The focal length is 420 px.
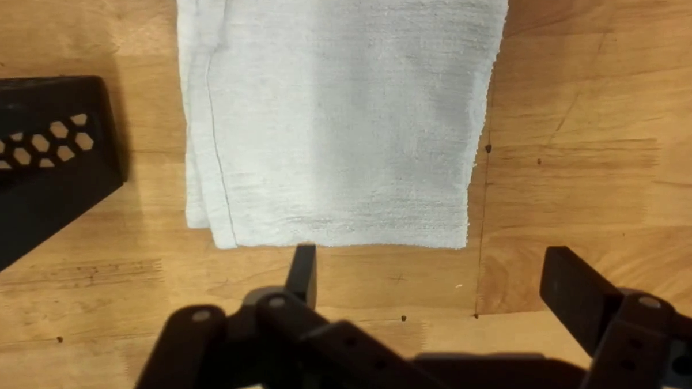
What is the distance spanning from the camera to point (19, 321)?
35.8 centimetres

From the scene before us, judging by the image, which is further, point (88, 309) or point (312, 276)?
point (88, 309)

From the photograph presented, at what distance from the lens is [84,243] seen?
1.102 ft

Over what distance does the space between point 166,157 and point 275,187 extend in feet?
0.285

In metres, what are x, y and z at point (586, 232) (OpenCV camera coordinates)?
(0.198, 0.031, 0.344)

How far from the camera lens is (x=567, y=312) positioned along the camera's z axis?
0.459ft

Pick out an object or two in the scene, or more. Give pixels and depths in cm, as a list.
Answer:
- basket (44, 194): 23.0 cm
- towel (337, 119): 28.4 cm

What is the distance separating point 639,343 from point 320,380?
6.9cm

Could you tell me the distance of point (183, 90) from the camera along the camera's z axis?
0.962 feet

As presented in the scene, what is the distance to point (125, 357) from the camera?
1.231 ft

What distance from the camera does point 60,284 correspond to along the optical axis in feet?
1.140

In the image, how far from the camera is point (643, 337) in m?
0.091

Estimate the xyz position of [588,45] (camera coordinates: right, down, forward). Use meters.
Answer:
(0.168, -0.103, 0.293)

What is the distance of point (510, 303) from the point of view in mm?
368

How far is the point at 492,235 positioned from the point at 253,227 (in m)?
0.191

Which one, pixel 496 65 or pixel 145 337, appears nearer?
pixel 496 65

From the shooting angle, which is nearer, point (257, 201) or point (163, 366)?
point (163, 366)

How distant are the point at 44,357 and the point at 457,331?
36.6 cm
